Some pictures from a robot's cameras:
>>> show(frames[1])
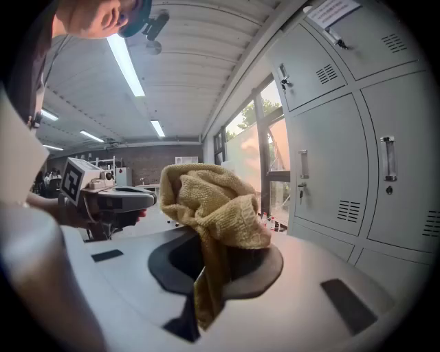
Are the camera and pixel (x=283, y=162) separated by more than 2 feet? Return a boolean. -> True
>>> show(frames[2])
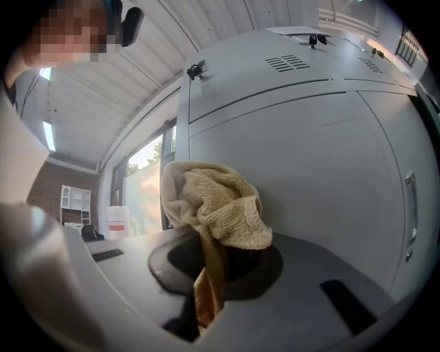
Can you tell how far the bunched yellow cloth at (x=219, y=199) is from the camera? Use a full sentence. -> The bunched yellow cloth at (x=219, y=199) appears at a camera distance of 0.3 feet.
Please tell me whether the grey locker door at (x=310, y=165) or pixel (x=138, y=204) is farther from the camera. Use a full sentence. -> Of the grey locker door at (x=310, y=165) and pixel (x=138, y=204), the one farther from the camera is pixel (x=138, y=204).
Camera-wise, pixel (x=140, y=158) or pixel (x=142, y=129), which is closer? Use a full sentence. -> Comparing how far pixel (x=140, y=158) and pixel (x=142, y=129) are from the camera, the nearer is pixel (x=142, y=129).
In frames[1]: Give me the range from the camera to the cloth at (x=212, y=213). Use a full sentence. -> The photo places the cloth at (x=212, y=213) at a depth of 0.3 feet.
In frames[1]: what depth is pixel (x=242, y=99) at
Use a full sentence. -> As far as I can tell, pixel (x=242, y=99) is 6.0 feet from the camera.
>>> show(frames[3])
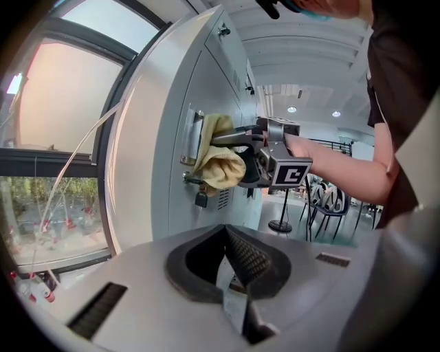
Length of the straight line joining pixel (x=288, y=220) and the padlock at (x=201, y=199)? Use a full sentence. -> The estimated distance from the padlock at (x=201, y=199) to pixel (x=288, y=220) is 7.7 feet.
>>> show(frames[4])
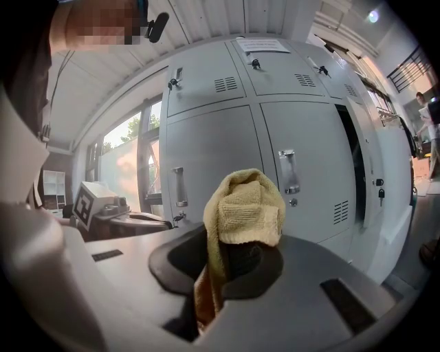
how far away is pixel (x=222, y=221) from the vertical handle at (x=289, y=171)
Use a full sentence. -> Going straight from the vertical handle at (x=289, y=171) to pixel (x=222, y=221) covers 0.8 feet.
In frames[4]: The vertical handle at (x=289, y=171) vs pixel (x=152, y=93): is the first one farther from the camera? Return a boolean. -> False
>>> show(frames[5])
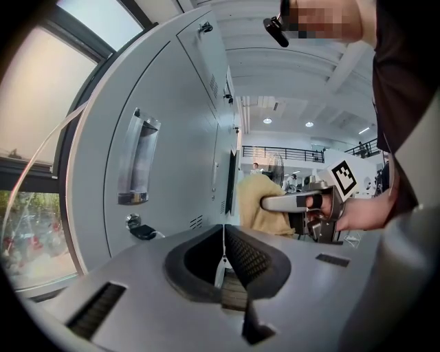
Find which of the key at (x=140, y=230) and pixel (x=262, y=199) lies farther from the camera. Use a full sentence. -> Comparing pixel (x=262, y=199) and the key at (x=140, y=230), the more distant object is pixel (x=262, y=199).
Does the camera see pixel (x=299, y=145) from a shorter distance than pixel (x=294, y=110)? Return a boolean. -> False
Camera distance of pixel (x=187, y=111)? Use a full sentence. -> In camera coordinates, pixel (x=187, y=111) has a depth of 0.6 feet.
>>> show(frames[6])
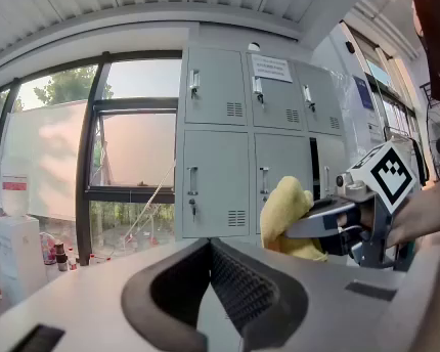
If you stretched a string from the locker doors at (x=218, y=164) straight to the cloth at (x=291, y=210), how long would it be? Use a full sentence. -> Going straight from the locker doors at (x=218, y=164) to the cloth at (x=291, y=210) covers 1.5 feet.
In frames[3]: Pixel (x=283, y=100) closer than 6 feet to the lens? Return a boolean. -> False
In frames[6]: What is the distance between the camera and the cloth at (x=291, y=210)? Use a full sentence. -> The distance from the camera to the cloth at (x=291, y=210) comes out to 0.6 feet.
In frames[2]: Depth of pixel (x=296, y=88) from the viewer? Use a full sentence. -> Pixel (x=296, y=88) sits 0.3 feet from the camera.
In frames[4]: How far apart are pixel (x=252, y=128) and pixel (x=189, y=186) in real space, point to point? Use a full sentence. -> The distance of pixel (x=252, y=128) from pixel (x=189, y=186) is about 0.7 feet.
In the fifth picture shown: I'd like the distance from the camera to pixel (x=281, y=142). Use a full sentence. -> The distance from the camera to pixel (x=281, y=142) comes out to 16.4 feet.
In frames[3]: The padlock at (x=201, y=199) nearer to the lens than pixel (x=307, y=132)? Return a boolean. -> True
